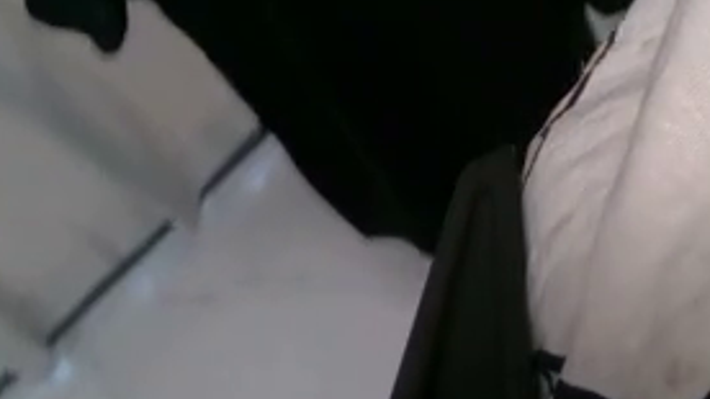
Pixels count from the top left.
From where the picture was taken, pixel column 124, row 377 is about 5 ft away.
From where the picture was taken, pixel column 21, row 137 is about 5 ft away.
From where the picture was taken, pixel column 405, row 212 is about 3 ft away.
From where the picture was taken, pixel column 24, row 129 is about 5 ft away.
